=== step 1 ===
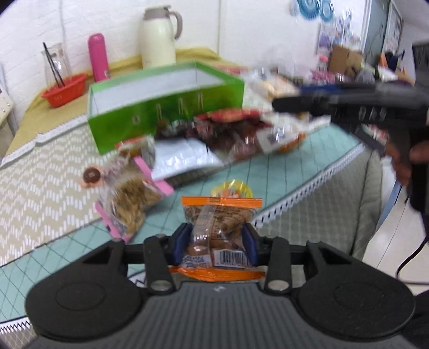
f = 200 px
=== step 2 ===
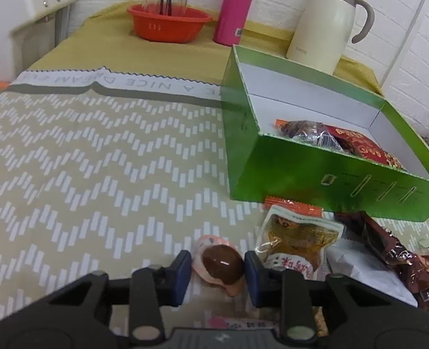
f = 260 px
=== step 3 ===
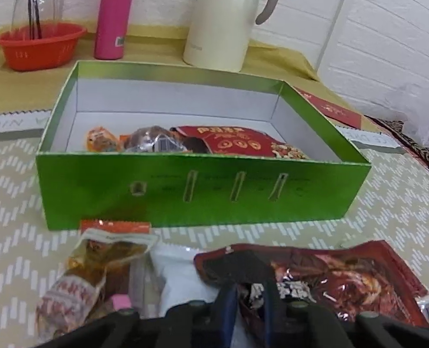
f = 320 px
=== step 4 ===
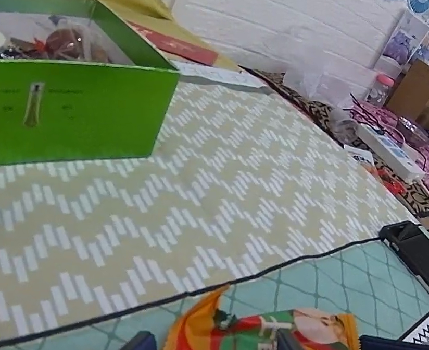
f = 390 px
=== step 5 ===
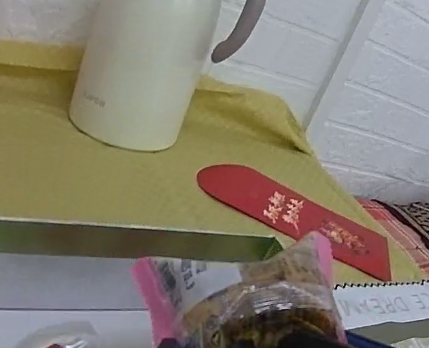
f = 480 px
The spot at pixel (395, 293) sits 437mm from the camera.
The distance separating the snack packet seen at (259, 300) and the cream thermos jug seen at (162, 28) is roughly 365mm.
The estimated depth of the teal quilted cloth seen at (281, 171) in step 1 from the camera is 263mm.
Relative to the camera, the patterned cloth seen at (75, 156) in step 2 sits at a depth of 209mm.
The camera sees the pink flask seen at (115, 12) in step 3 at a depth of 543mm.
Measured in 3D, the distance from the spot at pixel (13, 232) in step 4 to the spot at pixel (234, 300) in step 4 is 121mm.
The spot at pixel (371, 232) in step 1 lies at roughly 186mm from the camera.
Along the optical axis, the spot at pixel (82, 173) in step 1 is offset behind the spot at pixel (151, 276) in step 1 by 181mm.
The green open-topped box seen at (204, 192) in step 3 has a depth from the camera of 239mm.
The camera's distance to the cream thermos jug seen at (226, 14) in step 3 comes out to 576mm.
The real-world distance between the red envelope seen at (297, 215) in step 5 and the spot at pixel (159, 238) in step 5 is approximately 257mm.
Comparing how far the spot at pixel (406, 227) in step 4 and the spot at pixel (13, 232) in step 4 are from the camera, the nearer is the spot at pixel (13, 232) in step 4.
